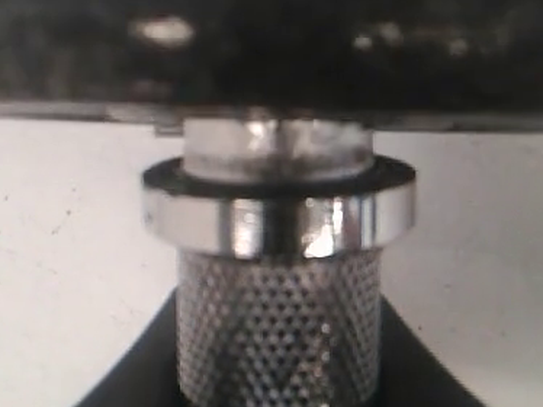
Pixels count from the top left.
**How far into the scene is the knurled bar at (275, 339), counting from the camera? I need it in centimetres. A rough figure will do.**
Somewhere near 8 cm.

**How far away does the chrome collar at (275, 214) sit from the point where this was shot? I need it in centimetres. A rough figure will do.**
7 cm or so.

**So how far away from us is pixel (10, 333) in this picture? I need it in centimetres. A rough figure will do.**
Around 19 cm.

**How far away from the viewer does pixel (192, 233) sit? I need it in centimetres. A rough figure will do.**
Around 8 cm.

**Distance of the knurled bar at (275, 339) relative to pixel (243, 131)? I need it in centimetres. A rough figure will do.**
Best guess: 2 cm.

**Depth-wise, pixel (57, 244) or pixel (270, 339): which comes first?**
Pixel (270, 339), it seems.

